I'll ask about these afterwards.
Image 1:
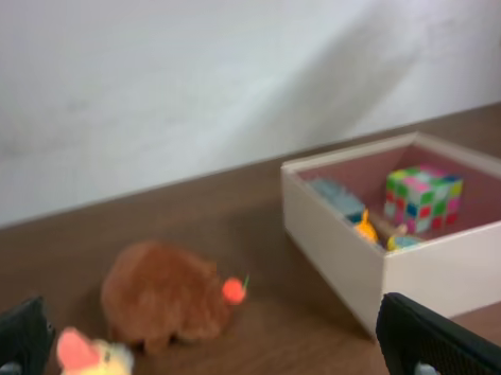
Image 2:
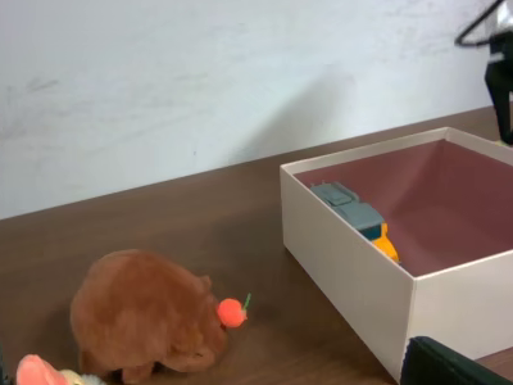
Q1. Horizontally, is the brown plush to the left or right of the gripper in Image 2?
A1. left

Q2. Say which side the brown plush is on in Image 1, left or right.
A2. left

